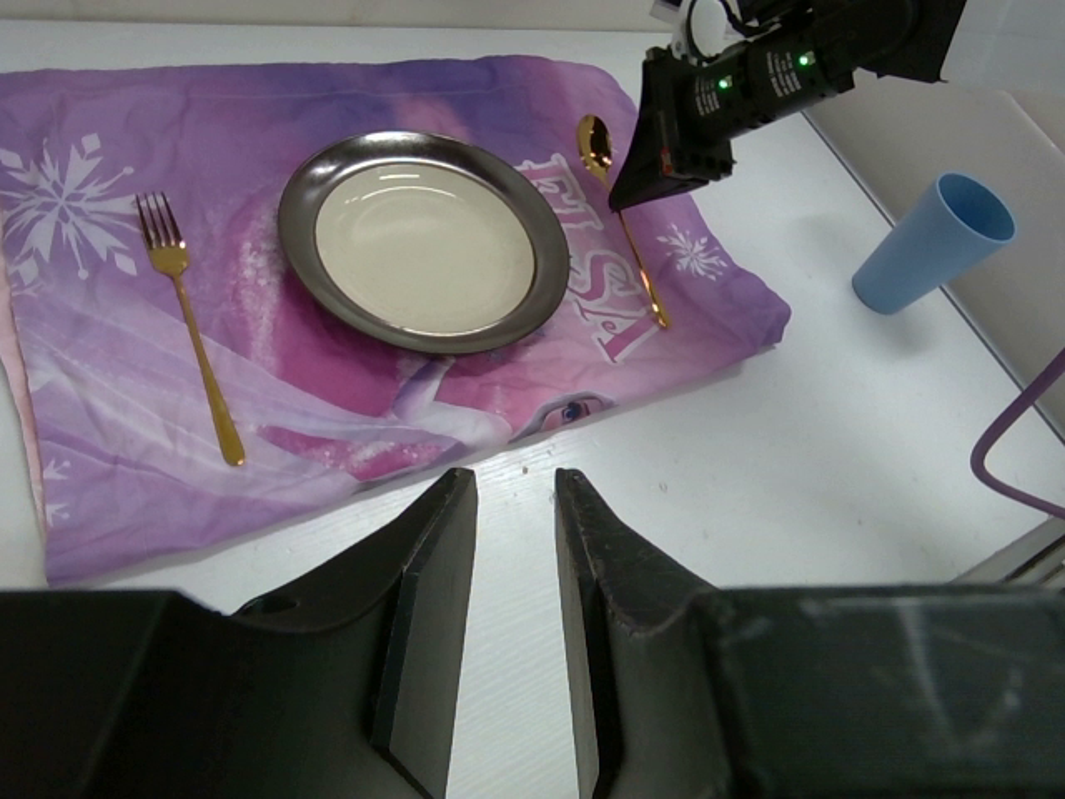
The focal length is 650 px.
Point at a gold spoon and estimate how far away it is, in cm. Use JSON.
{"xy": [633, 250], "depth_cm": 59.3}
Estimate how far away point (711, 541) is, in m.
0.479
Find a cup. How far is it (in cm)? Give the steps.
Position in the image: (932, 242)
Endpoints: (900, 220), (956, 275)
Apparent size = sqrt((956 - 900)^2 + (275 - 220)^2) = 78 px
True size: about 7.2 cm
Depth = focal length * true size / apparent size = 650 * 7.2 / 78 = 60.0 cm
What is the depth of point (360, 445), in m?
0.420
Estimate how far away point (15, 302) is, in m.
0.399
